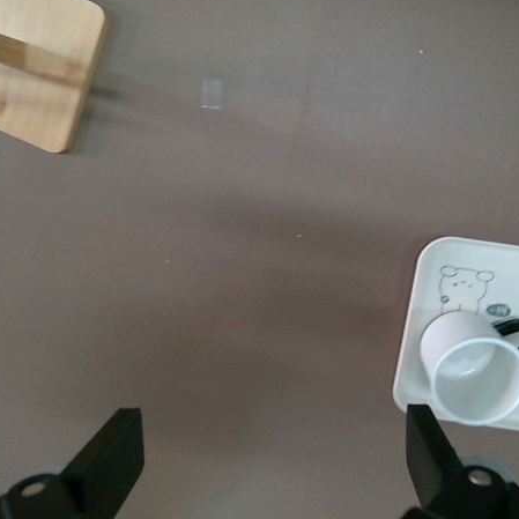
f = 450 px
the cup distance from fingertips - 41.7cm
